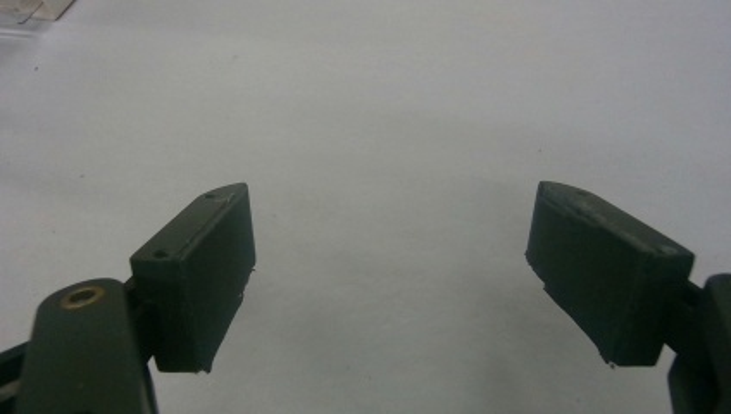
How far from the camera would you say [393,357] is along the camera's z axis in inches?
4.46

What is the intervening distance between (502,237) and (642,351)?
6.3cm

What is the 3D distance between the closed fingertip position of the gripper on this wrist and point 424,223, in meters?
0.025

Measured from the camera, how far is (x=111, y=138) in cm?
16.0

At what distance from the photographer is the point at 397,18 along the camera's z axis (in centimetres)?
18.7

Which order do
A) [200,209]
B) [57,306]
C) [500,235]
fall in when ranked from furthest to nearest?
[500,235] → [200,209] → [57,306]

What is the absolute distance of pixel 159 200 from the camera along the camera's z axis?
0.144 meters

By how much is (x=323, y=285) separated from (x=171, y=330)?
62 millimetres

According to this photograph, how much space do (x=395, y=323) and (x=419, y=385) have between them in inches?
0.75

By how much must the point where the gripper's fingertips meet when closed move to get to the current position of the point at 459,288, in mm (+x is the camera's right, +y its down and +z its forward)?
(22, 20, 10)

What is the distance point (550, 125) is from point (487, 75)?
0.036 meters

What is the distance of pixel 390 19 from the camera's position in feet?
0.613

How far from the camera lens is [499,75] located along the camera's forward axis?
0.166 metres

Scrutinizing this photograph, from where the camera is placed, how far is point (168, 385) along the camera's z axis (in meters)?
0.113

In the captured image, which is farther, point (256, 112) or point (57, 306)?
point (256, 112)

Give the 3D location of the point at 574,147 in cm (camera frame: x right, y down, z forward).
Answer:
(8.3, -2.3, 14.7)

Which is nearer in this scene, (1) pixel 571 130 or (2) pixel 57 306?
(2) pixel 57 306

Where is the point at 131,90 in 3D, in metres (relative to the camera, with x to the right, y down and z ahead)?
(-0.109, -0.054, 0.173)

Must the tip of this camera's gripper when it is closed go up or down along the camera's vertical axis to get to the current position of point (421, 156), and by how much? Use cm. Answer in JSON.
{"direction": "up", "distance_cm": 2.6}

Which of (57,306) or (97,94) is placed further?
(97,94)

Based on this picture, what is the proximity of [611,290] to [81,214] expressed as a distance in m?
0.172

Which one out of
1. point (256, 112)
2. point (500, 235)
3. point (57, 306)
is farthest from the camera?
point (256, 112)

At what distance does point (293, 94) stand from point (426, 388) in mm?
128

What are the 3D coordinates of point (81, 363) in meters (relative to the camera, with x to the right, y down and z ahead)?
(-0.038, 0.021, 0.050)

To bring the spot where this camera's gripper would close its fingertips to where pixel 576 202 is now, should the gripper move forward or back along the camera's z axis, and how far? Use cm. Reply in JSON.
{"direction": "back", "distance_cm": 3.0}

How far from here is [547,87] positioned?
6.37 inches

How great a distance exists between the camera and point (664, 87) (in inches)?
6.24
